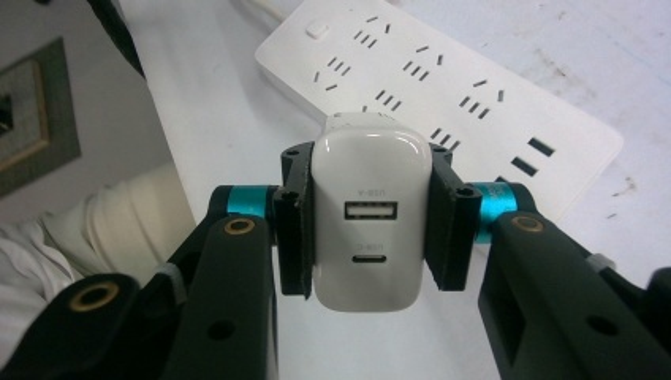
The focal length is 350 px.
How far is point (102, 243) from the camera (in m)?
0.377
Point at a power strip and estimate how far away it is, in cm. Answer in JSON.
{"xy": [355, 59], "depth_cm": 22.1}
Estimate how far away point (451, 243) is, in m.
0.084
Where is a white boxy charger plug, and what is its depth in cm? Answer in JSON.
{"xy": [371, 154], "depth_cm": 9.2}
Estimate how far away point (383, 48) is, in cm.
21.9
